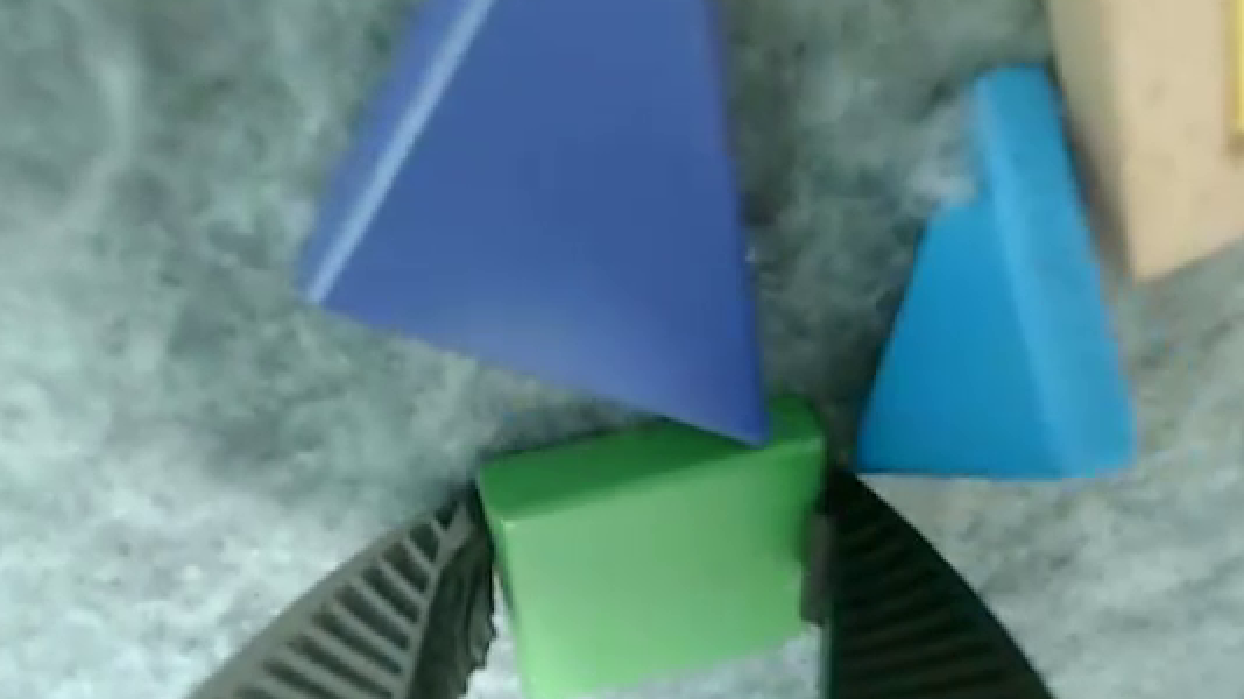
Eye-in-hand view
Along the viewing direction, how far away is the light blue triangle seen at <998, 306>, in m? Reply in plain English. Seen from the camera, the light blue triangle seen at <998, 306> lies at a depth of 0.092 meters.
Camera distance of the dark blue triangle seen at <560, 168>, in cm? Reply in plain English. The dark blue triangle seen at <560, 168> sits 7.7 centimeters from the camera.
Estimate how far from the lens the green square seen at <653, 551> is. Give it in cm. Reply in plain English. The green square seen at <653, 551> has a depth from the camera of 11.0 centimeters.
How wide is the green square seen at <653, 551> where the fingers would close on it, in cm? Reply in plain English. Edge to edge, the green square seen at <653, 551> spans 3.4 centimeters.
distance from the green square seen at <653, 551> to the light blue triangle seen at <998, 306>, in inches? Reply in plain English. The actual distance between the green square seen at <653, 551> and the light blue triangle seen at <998, 306> is close to 1.7 inches.
